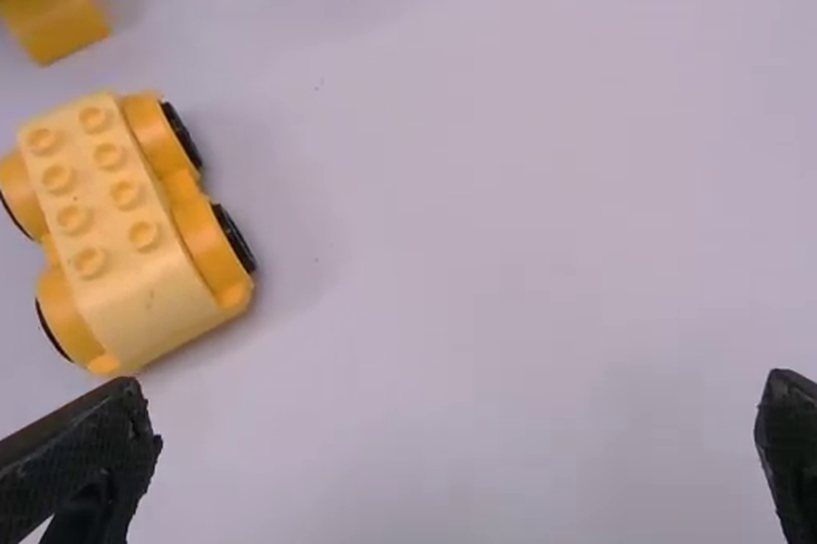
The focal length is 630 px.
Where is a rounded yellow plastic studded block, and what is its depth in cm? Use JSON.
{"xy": [152, 265], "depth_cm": 17.9}
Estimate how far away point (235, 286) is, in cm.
19.7
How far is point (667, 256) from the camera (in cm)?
22.9
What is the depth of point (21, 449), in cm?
7.0
